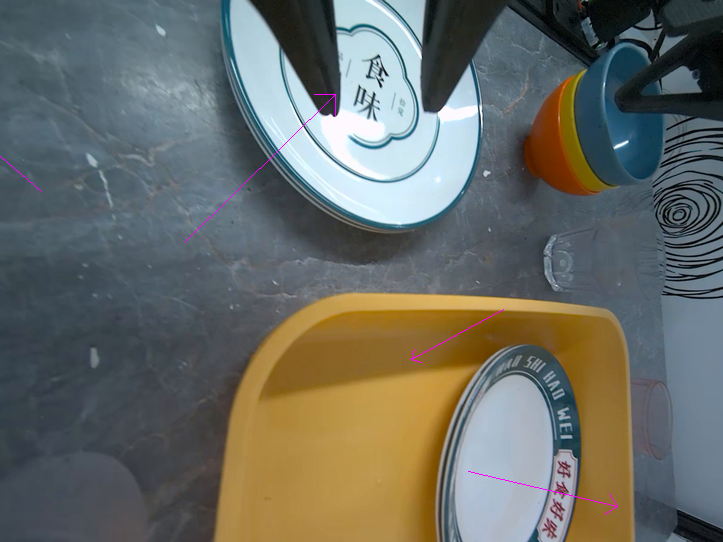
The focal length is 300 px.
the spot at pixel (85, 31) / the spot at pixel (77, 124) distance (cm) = 4.5
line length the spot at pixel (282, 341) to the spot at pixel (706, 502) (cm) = 85.3
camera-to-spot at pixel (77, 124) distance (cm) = 15.7
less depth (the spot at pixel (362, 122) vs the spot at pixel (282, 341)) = spot at pixel (282, 341)
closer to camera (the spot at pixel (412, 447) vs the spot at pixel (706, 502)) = spot at pixel (412, 447)
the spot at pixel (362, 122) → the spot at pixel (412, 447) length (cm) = 23.2
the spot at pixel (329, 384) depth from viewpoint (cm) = 20.4
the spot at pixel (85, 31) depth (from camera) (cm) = 16.1
